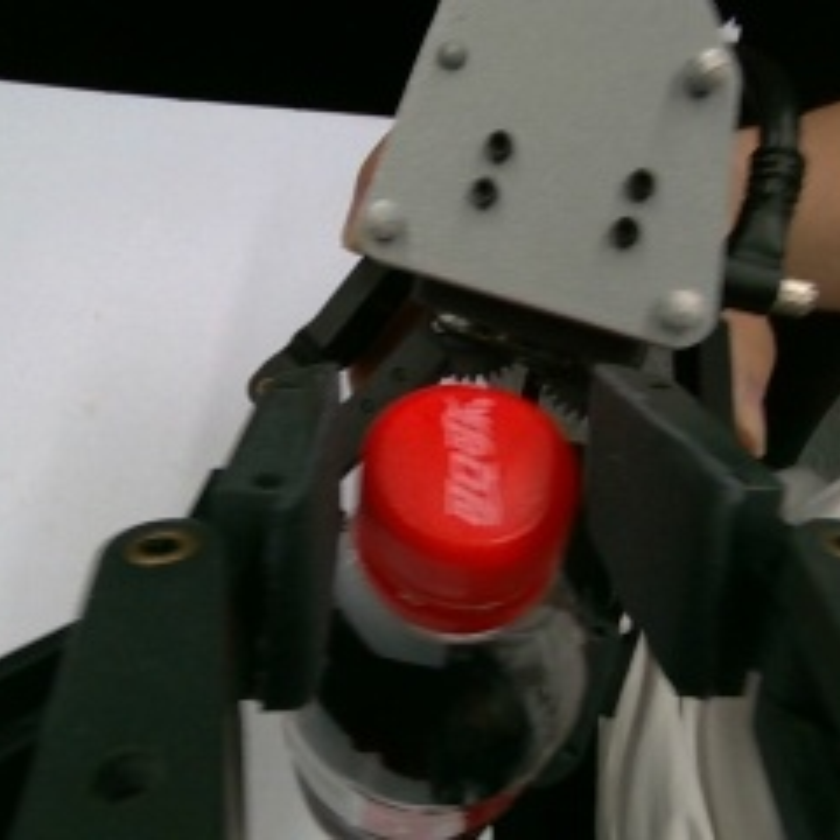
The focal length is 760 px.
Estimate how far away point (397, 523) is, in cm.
9.3
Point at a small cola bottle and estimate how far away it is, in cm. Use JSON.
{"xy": [435, 722], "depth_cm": 11.9}
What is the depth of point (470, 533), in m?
0.092
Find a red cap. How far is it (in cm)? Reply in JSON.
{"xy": [470, 460], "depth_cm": 9.8}
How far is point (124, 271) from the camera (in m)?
0.400
